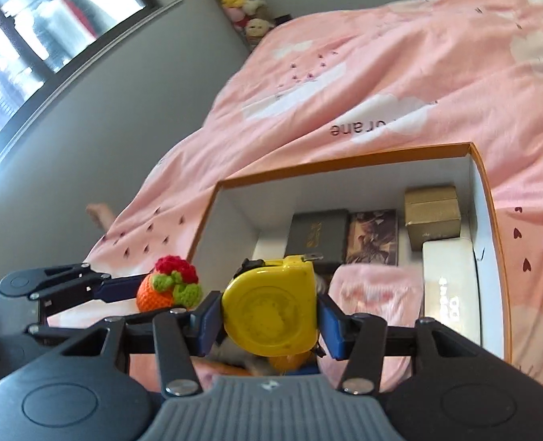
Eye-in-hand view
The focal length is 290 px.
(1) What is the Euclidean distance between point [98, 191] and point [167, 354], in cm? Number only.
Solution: 145.1
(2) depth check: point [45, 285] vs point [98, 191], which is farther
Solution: point [98, 191]
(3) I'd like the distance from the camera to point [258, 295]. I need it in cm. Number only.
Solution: 11.9
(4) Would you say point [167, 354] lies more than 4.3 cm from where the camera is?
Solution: yep
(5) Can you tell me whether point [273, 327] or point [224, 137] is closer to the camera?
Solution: point [273, 327]
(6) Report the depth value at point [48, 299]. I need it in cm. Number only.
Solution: 16.1
